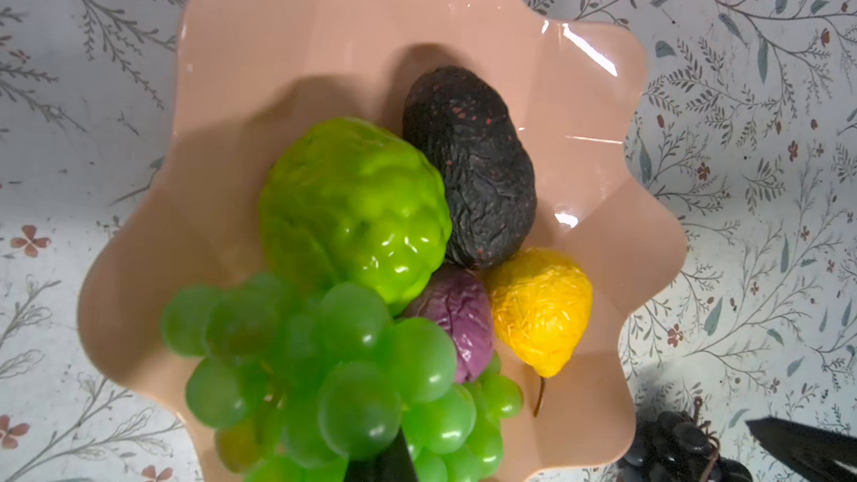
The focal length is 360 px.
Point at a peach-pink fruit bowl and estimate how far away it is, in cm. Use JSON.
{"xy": [286, 38], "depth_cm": 13.2}
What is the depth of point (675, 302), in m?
0.293
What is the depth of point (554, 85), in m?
0.182
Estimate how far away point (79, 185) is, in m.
0.153
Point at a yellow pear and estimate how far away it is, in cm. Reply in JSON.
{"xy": [539, 309], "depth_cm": 16.5}
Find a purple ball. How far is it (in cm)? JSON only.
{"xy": [464, 323], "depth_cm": 14.8}
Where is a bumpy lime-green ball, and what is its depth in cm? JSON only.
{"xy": [358, 206], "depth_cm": 11.4}
